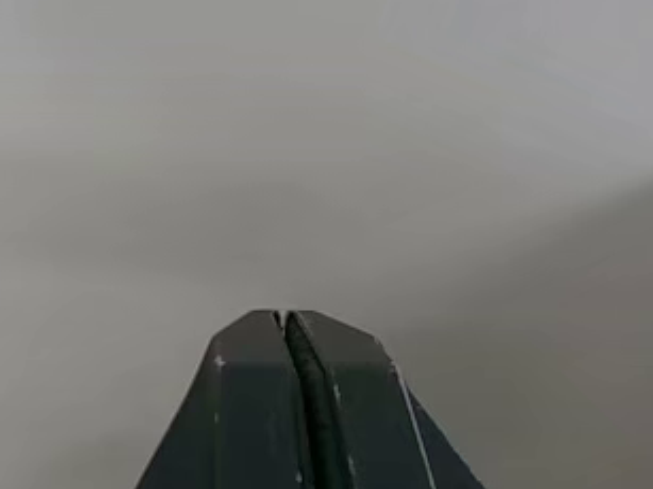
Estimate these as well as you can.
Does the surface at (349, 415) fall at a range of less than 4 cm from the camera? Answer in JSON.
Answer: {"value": false}
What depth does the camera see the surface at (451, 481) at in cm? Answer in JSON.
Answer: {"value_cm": 6.5}
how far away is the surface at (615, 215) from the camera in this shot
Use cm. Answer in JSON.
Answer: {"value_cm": 13.9}
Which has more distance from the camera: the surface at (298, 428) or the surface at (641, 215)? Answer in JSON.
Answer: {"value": "surface at (641, 215)"}
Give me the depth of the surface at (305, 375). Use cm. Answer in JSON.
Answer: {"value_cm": 7.4}
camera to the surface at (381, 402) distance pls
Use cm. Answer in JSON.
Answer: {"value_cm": 7.0}
